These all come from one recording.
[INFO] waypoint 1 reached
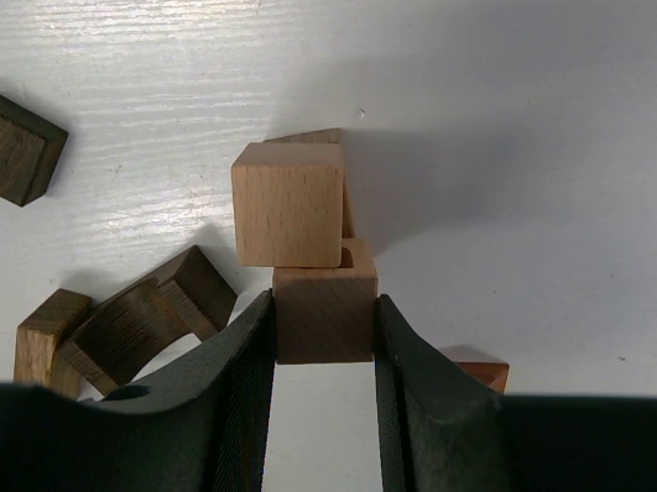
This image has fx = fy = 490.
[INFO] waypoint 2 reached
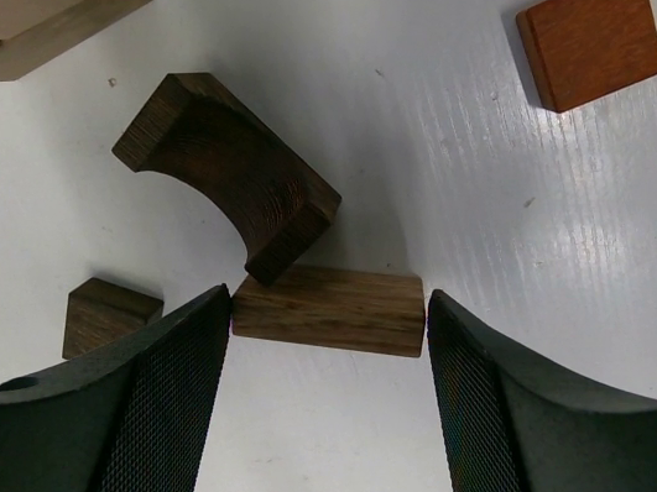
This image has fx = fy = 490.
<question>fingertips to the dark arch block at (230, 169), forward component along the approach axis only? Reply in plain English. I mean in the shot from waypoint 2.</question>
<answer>0.034 m in the pointing direction.</answer>
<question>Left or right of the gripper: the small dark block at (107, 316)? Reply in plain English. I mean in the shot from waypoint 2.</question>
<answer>My answer: left.</answer>
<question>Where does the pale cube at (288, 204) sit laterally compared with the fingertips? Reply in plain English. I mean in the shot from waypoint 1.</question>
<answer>Roughly 0.010 m to the left.</answer>
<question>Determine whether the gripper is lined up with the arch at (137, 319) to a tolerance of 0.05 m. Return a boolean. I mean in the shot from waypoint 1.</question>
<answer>False</answer>
